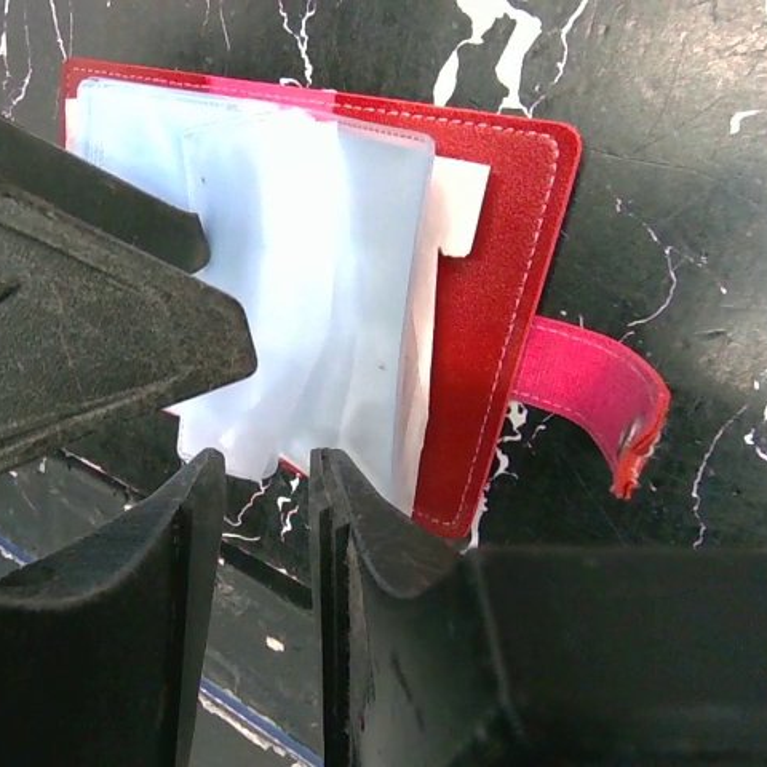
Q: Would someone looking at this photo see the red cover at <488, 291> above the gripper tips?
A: Yes.
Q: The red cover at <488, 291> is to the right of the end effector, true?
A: yes
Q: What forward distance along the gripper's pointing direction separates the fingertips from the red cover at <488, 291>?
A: Roughly 29 millimeters ahead of the tips.
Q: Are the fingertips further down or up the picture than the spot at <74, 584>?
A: In the picture, the fingertips appear further up.
